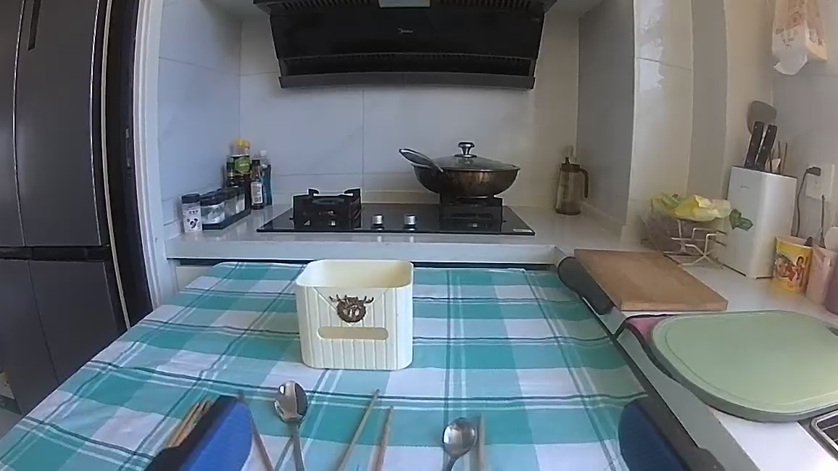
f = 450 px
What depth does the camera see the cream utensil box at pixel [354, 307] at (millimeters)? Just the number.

585

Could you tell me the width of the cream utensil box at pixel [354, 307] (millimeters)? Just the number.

158

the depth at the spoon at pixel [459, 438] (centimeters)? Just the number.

45.4

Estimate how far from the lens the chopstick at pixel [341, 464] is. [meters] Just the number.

0.423

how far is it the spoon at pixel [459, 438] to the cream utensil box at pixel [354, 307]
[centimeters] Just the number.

22.8

